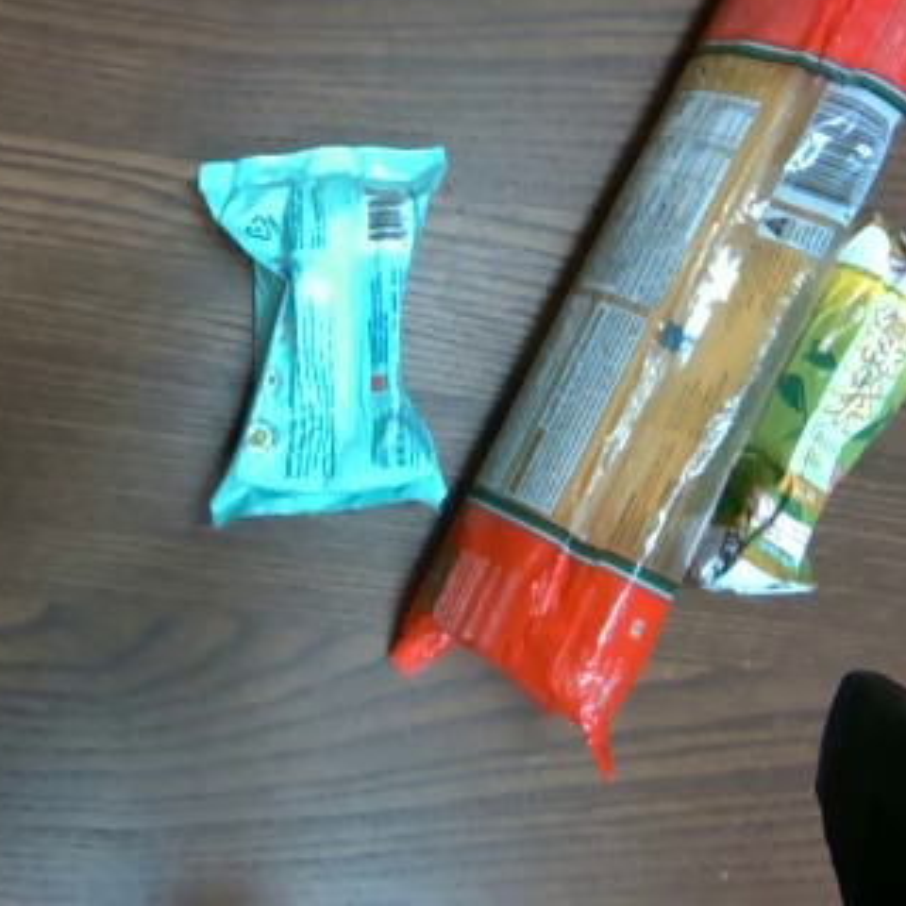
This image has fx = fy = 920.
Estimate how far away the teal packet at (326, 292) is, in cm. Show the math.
Actual size ~ 12.4 cm
Edge pixels: (321, 148), (334, 510)
Size in the image = sqrt((334 - 321)**2 + (510 - 148)**2) = 362 px
Depth = focal length * actual size / size in the image = 920 * 12.4 / 362 = 31.5 cm
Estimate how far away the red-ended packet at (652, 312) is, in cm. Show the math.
Actual size ~ 7.1 cm
Edge pixels: (578, 278), (773, 367)
Size in the image = sqrt((773 - 578)**2 + (367 - 278)**2) = 214 px
Depth = focal length * actual size / size in the image = 920 * 7.1 / 214 = 30.5 cm
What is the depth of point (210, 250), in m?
0.330
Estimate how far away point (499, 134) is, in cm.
34.2
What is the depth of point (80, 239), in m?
0.325
